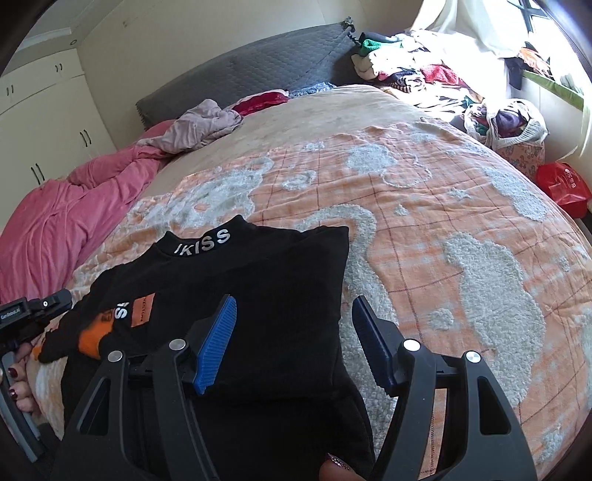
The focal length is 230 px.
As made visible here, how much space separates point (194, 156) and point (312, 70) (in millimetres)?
1303

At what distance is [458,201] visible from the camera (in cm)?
22.9

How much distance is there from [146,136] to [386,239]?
132.9 centimetres

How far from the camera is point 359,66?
51.38 inches

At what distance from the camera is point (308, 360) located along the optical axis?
148 millimetres

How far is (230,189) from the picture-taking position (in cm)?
43.6

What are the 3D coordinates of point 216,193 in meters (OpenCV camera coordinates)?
(-0.160, -0.101, 0.439)

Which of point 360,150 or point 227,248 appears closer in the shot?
point 227,248

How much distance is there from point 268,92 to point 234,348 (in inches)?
66.69

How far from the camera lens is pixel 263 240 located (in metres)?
0.27

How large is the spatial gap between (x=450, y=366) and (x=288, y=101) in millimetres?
1608

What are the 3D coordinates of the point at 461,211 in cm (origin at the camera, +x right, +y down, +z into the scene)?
(20.0, -3.8, 21.7)

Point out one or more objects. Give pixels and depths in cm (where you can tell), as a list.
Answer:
- crumpled pale garment [199, 127]: 95.1 cm
- orange-and-white tufted bedspread [425, 229]: 21.7 cm
- grey quilted headboard [241, 74]: 149.2 cm
- pink quilt [55, 229]

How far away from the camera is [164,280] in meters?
0.27

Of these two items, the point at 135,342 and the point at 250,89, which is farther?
the point at 250,89

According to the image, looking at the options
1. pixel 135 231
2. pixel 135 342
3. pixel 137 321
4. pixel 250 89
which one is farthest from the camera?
pixel 250 89

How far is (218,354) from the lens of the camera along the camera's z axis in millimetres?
85

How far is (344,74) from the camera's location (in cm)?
144.8
